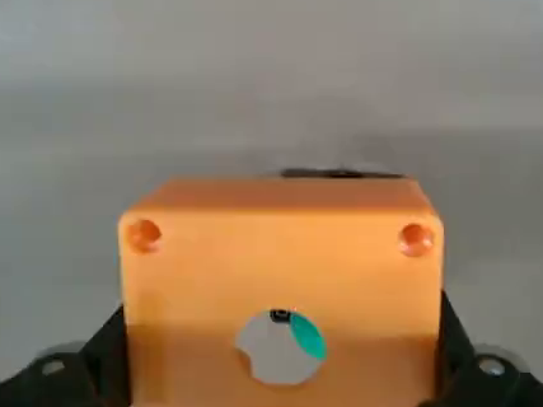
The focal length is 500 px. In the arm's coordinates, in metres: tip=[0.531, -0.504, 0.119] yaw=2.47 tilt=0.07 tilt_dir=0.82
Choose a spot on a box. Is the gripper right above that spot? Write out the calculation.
Box: pixel (277, 267)
Spot straight below the gripper: (292, 300)
Gap right in the image ~ 0.000 m
Gap up in the image ~ 0.028 m
Image right, in the arm's axes = (cos(yaw), sin(yaw)) = (cos(2.47), sin(2.47)) = (-0.783, 0.622)
Image up, in the arm's axes = (-sin(yaw), cos(yaw)) = (-0.622, -0.783)
Move = gap right * image right + gap up * image up = 0.000 * (-0.783, 0.622) + 0.028 * (-0.622, -0.783) = (-0.017, -0.022) m
Goal = tip + move = (0.531, -0.504) + (-0.017, -0.022) = (0.514, -0.526) m
Distance to move = sqrt((-0.017)**2 + (-0.022)**2) = 0.028 m
Lined up (within 0.02 m)? 0.028 >= 0.02, so no
